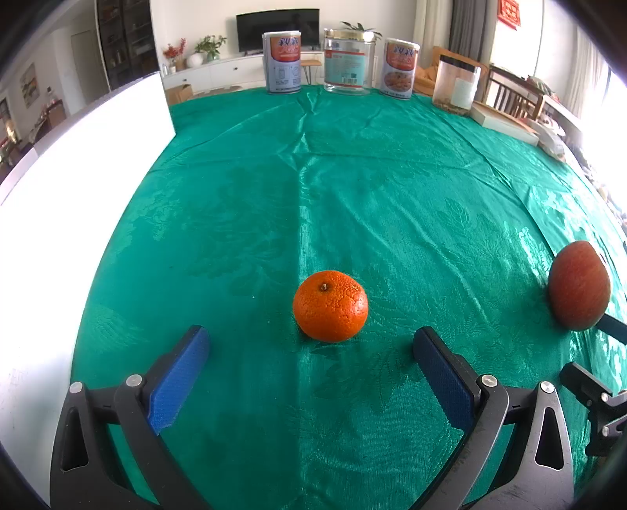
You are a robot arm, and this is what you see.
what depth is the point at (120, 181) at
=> It's about 16.4 centimetres away.
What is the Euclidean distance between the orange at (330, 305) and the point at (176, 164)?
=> 22.5 centimetres
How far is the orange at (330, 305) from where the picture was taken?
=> 9.8 centimetres.
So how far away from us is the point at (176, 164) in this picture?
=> The point at (176, 164) sits about 21.4 centimetres away.
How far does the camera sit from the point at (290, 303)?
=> 12.5 centimetres.
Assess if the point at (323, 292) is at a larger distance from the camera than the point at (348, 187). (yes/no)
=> No
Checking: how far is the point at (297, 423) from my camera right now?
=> Estimated at 8.9 centimetres.
